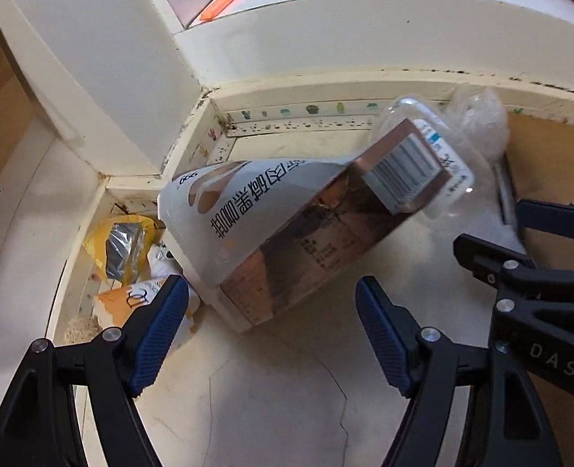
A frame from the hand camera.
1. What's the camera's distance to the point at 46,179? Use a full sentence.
The range from the camera to the point at 46,179 is 16.3 cm.
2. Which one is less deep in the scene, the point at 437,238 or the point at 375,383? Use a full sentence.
Of the point at 375,383 and the point at 437,238, the one nearer the lens is the point at 375,383.
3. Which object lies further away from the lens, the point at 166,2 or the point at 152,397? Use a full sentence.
In this photo, of the point at 166,2 and the point at 152,397, the more distant one is the point at 152,397.
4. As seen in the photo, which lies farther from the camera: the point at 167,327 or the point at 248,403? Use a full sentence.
When the point at 167,327 and the point at 248,403 are compared by camera distance, the farther is the point at 248,403.
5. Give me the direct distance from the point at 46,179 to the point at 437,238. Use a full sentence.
The 3D distance between the point at 46,179 and the point at 437,238 comes to 32.7 cm.
